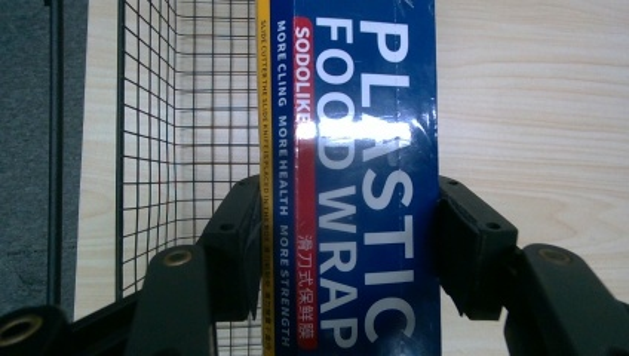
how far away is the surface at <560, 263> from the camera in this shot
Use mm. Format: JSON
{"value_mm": 65}
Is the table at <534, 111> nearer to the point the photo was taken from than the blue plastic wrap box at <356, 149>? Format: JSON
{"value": false}
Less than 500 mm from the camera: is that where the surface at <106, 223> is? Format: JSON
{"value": true}
